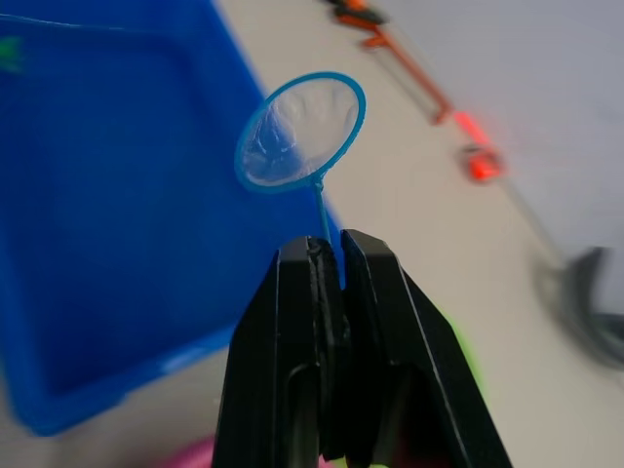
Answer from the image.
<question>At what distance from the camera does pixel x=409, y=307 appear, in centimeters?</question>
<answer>Approx. 6.5 centimeters.</answer>
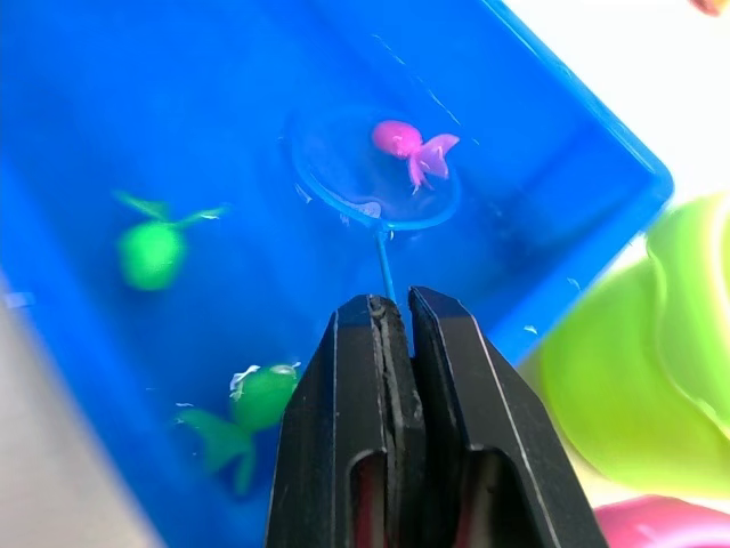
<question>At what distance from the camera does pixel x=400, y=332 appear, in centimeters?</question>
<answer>Approx. 7.5 centimeters.</answer>
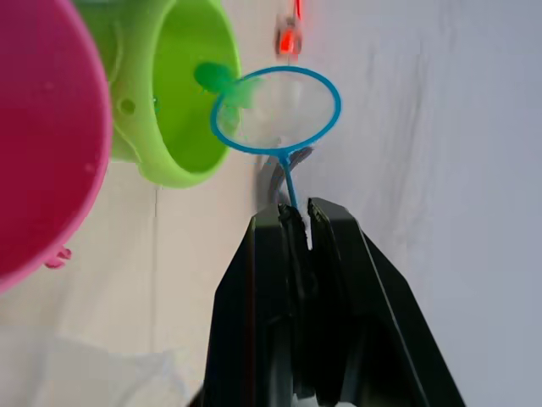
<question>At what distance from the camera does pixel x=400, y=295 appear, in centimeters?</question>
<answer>Approx. 6.1 centimeters.</answer>
